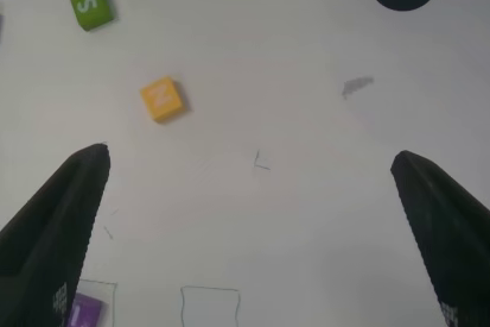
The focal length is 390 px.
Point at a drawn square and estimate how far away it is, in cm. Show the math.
Location: (211, 305)
Edges: (182, 316), (236, 316)
Size in pixels = 236 − 182 = 54 px
Real size ≈ 4.7 cm
Depth = focal length × real size / size in pixels = 390 × 4.7 / 54 = 33.9 cm
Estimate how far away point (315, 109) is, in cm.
33.3
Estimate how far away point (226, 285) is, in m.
0.33
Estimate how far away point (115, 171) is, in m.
0.35
